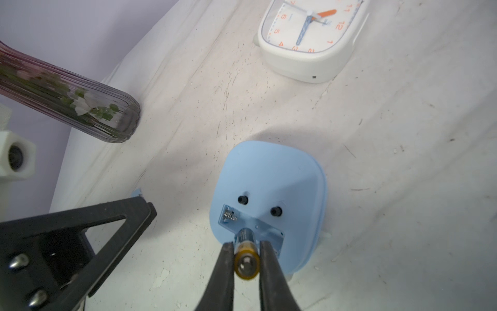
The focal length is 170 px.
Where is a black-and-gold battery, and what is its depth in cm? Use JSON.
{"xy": [247, 260], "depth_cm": 7.7}
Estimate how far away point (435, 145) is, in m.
0.12
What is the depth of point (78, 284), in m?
0.10
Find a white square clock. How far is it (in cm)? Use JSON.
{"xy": [308, 33], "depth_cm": 16.6}
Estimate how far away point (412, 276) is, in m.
0.11
